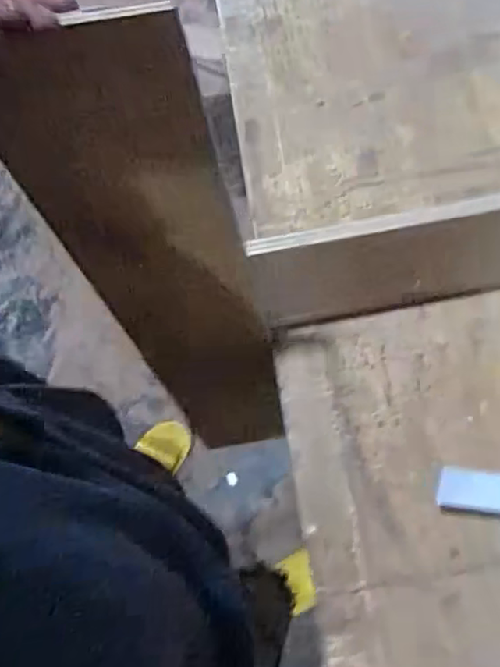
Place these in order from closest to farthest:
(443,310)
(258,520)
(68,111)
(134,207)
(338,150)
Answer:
(68,111) → (134,207) → (443,310) → (338,150) → (258,520)

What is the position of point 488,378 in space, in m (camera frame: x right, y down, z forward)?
(0.265, 0.049, 0.658)

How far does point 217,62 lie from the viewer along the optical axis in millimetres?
809

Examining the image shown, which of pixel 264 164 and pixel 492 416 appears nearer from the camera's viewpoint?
pixel 492 416

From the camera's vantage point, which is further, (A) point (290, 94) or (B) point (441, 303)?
(A) point (290, 94)

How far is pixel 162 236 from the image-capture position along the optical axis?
1.658 feet

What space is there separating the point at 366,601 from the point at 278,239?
36.0 centimetres

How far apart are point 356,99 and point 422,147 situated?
11.3 cm

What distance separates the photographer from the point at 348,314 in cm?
69.3

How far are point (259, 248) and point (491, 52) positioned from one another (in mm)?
523

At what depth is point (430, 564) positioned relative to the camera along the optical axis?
612 mm

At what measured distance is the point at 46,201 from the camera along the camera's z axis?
0.461 meters

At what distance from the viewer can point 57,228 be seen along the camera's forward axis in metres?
0.490

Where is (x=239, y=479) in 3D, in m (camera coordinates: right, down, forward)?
(-0.017, 0.330, 1.448)

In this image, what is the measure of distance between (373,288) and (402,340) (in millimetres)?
76

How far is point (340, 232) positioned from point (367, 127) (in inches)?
11.07

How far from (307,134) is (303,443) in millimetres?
400

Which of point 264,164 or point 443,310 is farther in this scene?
point 264,164

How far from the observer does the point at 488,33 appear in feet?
2.689

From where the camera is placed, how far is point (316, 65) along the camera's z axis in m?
0.816

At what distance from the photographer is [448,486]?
598 mm

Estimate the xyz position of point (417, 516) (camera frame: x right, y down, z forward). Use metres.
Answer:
(0.175, 0.187, 0.632)

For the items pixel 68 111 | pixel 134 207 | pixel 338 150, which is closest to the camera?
pixel 68 111
